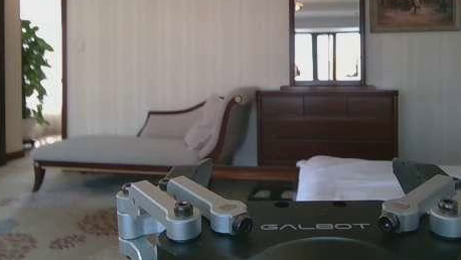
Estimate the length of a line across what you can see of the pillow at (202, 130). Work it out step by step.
Actual size ≈ 51.4 cm
Edge pixels: (191, 149), (222, 99)
Size in pixels = √((222 − 191)² + (149 − 99)²) = 59 px
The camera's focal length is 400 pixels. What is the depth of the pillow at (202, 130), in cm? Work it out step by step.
Depth = focal length × actual size / size in pixels = 400 × 51.4 / 59 = 348.5 cm
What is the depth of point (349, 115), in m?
3.193
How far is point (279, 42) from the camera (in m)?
3.750
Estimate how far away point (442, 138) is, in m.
3.540
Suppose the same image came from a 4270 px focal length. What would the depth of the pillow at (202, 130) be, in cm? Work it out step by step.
Depth = focal length × actual size / size in pixels = 4270 × 51.4 / 59 = 3720.0 cm
